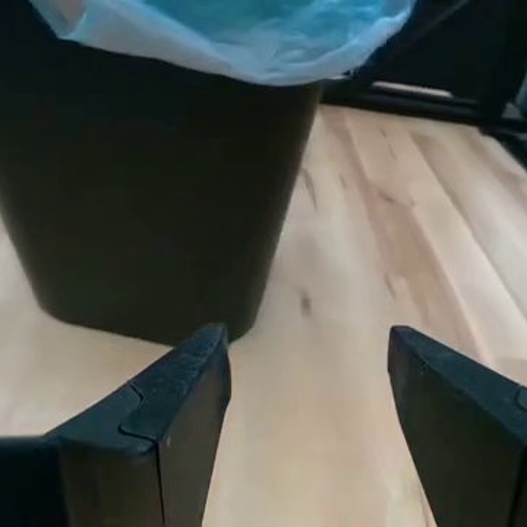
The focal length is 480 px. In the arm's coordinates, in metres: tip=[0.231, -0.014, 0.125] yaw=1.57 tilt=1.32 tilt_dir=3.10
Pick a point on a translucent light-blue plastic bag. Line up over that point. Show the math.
Translucent light-blue plastic bag: at (281, 43)
Going straight down, the gripper lands: below the picture
Gap right in the picture: about -0.013 m
Gap up in the picture: about 0.099 m
Picture right, in the arm's axes = (cos(yaw), sin(yaw)) = (cos(1.57), sin(1.57)) = (0.001, 1.000)
Picture up, in the arm's axes = (-sin(yaw), cos(yaw)) = (-1.000, 0.001)
Move = gap right * picture right + gap up * picture up = -0.013 * (0.001, 1.000) + 0.099 * (-1.000, 0.001) = (-0.099, -0.013) m
New position = tip + move = (0.231, -0.014) + (-0.099, -0.013) = (0.132, -0.027) m
Distance to move = sqrt((-0.099)^2 + (-0.013)^2) = 0.100 m
Lined up already (within 0.02 m)? 0.100 >= 0.02, so no
